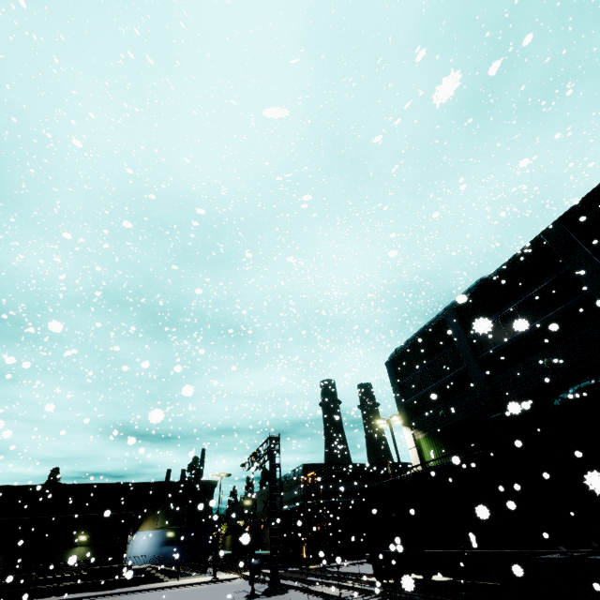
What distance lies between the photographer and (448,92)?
63.0 inches

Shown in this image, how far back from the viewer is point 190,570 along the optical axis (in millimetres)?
40125

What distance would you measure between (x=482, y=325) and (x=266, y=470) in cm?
7928

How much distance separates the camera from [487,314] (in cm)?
1930

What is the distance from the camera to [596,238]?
14500 mm

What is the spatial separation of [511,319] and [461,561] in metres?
12.6

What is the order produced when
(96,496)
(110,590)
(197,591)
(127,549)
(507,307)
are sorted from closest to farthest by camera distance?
(507,307)
(197,591)
(110,590)
(127,549)
(96,496)

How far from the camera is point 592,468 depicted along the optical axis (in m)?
9.24

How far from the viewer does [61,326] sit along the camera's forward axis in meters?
3.36

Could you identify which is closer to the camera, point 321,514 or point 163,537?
point 321,514

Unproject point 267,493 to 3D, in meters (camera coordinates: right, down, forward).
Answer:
(-6.07, 36.36, 56.34)

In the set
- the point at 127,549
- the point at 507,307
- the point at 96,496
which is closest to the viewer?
the point at 507,307

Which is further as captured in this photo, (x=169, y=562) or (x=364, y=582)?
(x=169, y=562)

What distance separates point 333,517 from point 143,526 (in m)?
26.0

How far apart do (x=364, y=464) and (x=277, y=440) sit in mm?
28327

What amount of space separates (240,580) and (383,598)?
69.9 feet

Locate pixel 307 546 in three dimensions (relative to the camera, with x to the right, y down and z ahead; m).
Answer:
(0.82, 28.81, 35.12)

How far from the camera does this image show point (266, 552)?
37281 mm

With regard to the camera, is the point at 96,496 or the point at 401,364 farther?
the point at 96,496

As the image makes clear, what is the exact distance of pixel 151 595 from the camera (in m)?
25.2

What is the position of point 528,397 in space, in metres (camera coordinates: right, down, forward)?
(12.35, 5.25, 16.23)

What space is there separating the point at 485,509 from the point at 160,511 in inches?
2054

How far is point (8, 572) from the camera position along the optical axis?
29.7 m
